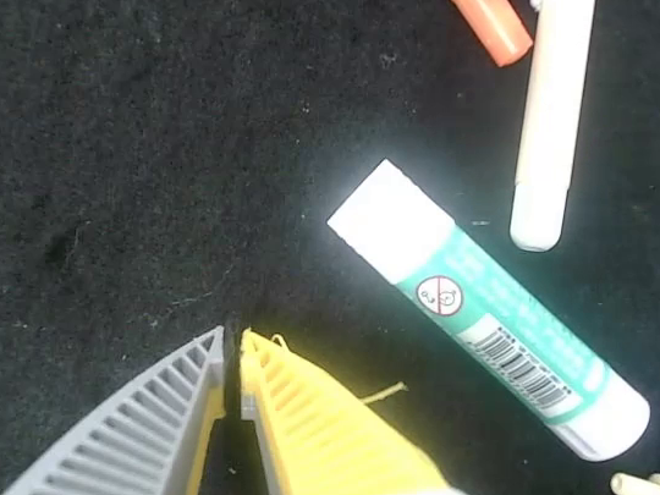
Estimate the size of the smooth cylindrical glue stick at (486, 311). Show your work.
Actual span: about 8.0 cm
Edges: (354, 189), (632, 445)
Apparent span = sqrt((632 - 354)^2 + (445 - 189)^2) = 378 px
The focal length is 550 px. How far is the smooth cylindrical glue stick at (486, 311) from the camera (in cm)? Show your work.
Depth = focal length * actual span / apparent span = 550 * 8.0 / 378 = 11.6 cm
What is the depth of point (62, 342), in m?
0.133
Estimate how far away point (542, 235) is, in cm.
13.9
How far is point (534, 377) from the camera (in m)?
0.118
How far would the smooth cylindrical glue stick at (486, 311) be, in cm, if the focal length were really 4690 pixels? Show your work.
Depth = focal length * actual span / apparent span = 4690 * 8.0 / 378 = 99.3 cm
